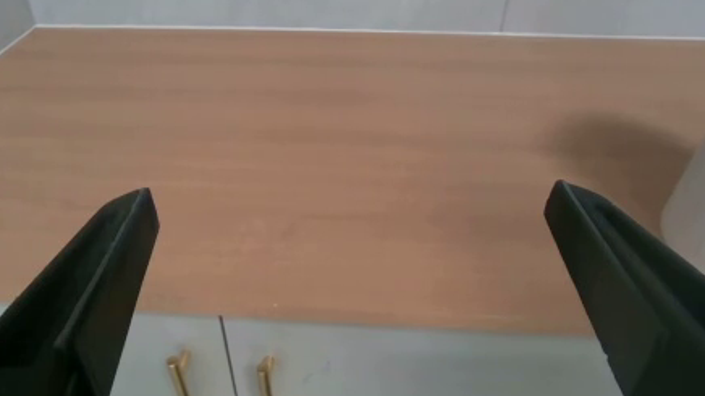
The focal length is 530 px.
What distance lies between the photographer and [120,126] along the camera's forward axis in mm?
623

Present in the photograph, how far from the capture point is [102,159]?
56.4 centimetres

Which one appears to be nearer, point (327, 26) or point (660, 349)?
point (660, 349)

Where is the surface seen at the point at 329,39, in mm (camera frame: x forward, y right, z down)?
(861, -40, -256)

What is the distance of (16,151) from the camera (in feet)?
1.88

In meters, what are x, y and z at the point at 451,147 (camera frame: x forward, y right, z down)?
(0.605, 0.111, -0.056)

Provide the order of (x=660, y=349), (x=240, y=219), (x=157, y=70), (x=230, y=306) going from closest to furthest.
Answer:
(x=660, y=349), (x=230, y=306), (x=240, y=219), (x=157, y=70)

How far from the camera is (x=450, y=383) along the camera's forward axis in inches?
18.79

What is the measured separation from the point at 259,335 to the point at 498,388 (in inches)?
8.92

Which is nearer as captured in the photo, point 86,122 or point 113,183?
point 113,183

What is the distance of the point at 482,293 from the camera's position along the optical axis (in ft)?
1.41

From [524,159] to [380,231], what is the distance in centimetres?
20.8

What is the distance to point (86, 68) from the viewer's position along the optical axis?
755mm

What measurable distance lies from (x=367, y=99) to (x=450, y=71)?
5.95 inches

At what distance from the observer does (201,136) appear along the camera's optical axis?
0.61 meters

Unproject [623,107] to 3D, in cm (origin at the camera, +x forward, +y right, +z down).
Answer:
(70.0, 34.7, -11.6)

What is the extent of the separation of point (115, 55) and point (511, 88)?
0.59m

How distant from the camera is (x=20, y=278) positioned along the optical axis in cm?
42.0

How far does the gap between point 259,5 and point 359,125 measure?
36.0 centimetres

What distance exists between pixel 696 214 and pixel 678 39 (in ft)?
1.91

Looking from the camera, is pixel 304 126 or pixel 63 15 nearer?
pixel 304 126

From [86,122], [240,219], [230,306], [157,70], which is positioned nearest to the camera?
[230,306]

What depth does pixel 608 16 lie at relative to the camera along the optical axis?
869 mm
